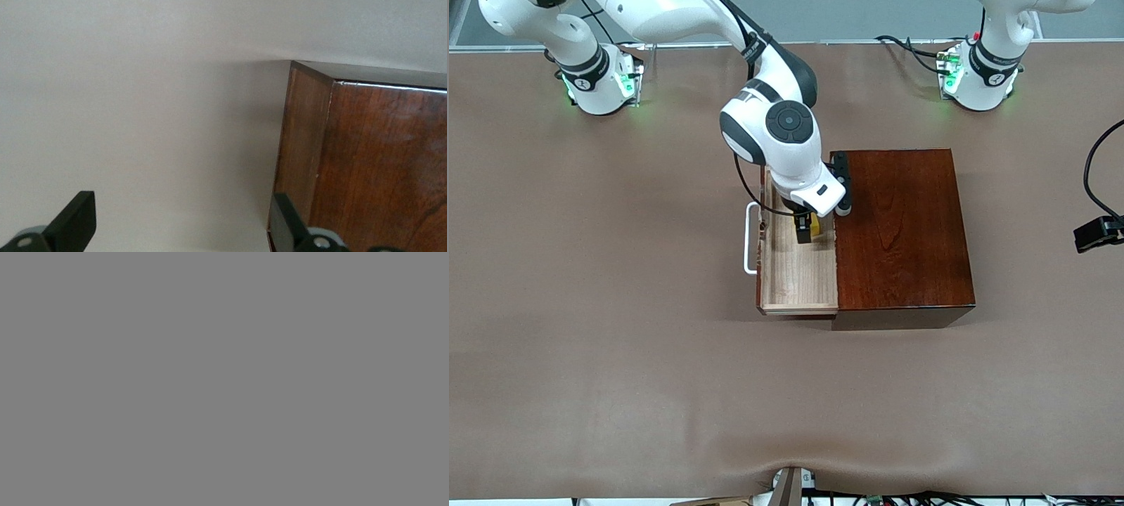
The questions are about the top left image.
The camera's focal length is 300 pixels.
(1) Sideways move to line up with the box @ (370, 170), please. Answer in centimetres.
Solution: right: 20.2
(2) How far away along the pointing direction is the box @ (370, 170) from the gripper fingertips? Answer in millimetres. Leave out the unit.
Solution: 174
